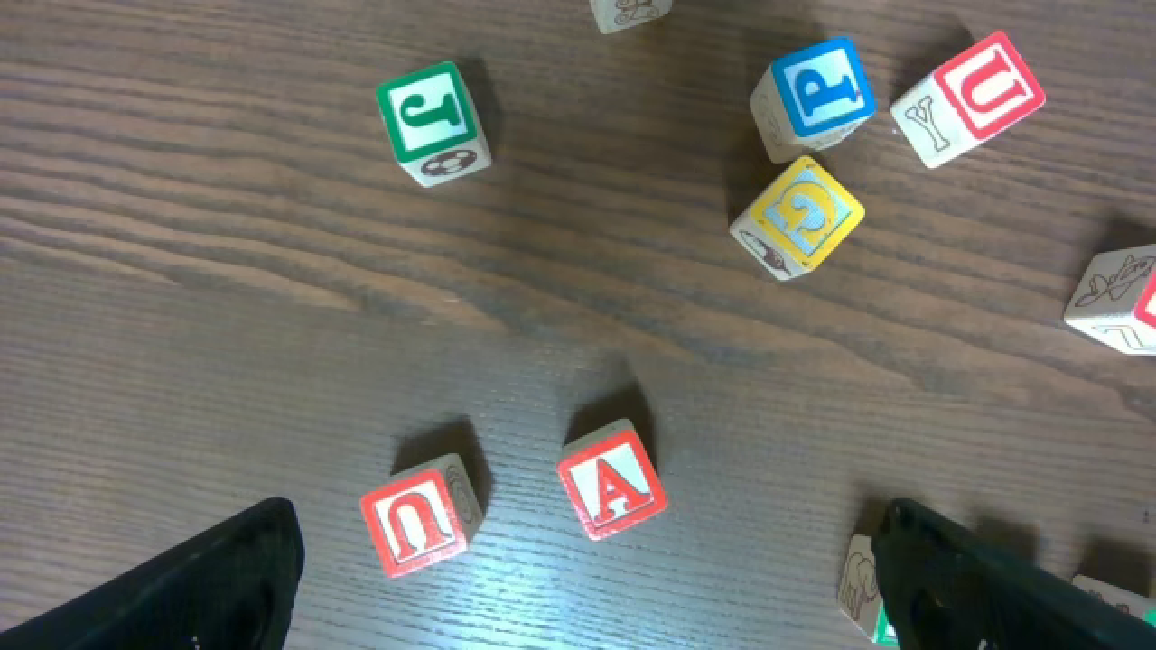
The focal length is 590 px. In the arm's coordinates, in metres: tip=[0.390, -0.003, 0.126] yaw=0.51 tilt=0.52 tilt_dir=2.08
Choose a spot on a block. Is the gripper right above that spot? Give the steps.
Block: pixel (981, 91)
Where the gripper would land: (579, 442)
Gap right in the image ≈ 0.138 m
Gap up in the image ≈ 0.122 m
Image right, in the arm's axes = (cos(yaw), sin(yaw)) = (cos(0.51), sin(0.51)) = (0.873, 0.488)
Image up, in the arm's axes = (-sin(yaw), cos(yaw)) = (-0.488, 0.873)
Move = gap right × image right + gap up × image up = 0.138 × (0.873, 0.488) + 0.122 × (-0.488, 0.873) = (0.061, 0.174) m
New position = tip + move = (0.390, -0.003) + (0.061, 0.174) = (0.451, 0.171) m
Length of the move = √(0.061² + 0.174²) = 0.184 m
Lined up (within 0.02 m)? 0.184 ≥ 0.02, so no
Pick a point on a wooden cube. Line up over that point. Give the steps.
Wooden cube: pixel (804, 215)
Where the gripper would land: (579, 442)
Gap right in the image ≈ 0.076 m
Gap up in the image ≈ 0.078 m
Image right, in the arm's axes = (cos(yaw), sin(yaw)) = (cos(0.51), sin(0.51)) = (0.873, 0.488)
Image up, in the arm's axes = (-sin(yaw), cos(yaw)) = (-0.488, 0.873)
Move = gap right × image right + gap up × image up = 0.076 × (0.873, 0.488) + 0.078 × (-0.488, 0.873) = (0.028, 0.105) m
New position = tip + move = (0.390, -0.003) + (0.028, 0.105) = (0.418, 0.102) m
Length of the move = √(0.028² + 0.105²) = 0.109 m
Lined up before the move (within 0.02 m)? 0.109 ≥ 0.02, so no
